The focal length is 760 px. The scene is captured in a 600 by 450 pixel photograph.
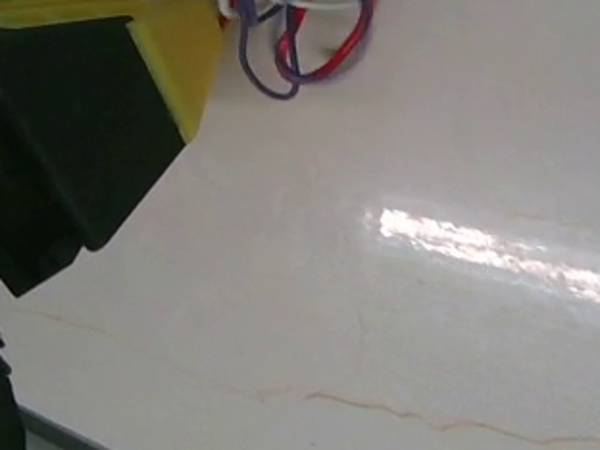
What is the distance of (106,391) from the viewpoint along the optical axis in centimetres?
31.9

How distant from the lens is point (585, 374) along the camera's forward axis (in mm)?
199

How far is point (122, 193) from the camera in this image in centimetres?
19.0

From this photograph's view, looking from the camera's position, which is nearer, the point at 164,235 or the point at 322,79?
the point at 322,79

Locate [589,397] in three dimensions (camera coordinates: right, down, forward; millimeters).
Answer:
(77, 46, 200)

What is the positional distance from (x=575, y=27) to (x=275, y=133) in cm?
9.5

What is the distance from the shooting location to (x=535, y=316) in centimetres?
20.1

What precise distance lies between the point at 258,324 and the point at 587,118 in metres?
0.131

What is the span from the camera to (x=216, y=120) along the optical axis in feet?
0.788

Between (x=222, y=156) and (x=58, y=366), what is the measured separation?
140mm

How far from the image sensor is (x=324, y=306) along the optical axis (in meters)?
0.241

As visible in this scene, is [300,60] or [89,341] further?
[89,341]

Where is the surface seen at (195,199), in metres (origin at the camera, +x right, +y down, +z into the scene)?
(-0.034, -0.009, 0.257)

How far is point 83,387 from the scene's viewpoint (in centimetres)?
32.7

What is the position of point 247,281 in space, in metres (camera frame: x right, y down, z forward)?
(-0.017, 0.018, 0.256)

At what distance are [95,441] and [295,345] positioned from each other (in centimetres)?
12.7

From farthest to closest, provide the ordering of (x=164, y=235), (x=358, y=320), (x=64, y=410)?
(x=64, y=410), (x=164, y=235), (x=358, y=320)

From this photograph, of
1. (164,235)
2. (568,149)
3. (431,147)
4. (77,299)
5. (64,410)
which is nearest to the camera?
(568,149)

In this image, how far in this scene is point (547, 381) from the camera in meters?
0.206

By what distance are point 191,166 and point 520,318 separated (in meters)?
0.116

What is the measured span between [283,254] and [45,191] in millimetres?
82

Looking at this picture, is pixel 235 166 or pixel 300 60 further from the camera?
pixel 235 166

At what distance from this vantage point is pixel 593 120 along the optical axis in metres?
0.175
